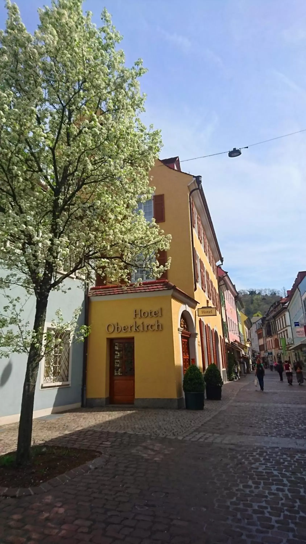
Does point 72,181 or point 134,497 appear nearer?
point 134,497

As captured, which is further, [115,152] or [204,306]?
[204,306]

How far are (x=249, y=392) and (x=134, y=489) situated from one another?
48.0 ft

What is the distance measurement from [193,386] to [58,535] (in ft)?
25.9

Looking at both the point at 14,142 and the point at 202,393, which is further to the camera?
the point at 202,393

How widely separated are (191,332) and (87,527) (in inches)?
447

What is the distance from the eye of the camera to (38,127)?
4.96 metres

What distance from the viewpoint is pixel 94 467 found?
5.01 meters

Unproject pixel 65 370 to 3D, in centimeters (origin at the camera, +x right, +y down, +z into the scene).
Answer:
(-295, 334, 1113)

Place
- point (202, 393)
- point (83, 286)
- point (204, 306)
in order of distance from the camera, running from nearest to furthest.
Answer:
point (83, 286) < point (202, 393) < point (204, 306)

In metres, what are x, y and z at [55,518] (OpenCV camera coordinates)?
(-1.02, 2.58, 3.44)

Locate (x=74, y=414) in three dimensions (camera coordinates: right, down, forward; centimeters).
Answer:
(-241, 438, 1015)

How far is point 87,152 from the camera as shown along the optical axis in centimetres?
555

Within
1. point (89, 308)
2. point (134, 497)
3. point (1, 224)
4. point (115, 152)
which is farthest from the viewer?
point (89, 308)

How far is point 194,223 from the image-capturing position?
55.5 ft

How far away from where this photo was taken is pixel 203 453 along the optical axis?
5.74 m

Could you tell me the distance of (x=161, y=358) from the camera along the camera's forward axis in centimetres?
1121

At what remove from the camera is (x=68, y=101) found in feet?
18.1

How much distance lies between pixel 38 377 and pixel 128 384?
132 inches

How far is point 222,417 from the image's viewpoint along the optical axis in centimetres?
943

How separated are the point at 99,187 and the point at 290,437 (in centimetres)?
638

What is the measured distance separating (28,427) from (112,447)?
1.76m

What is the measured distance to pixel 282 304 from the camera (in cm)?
5666
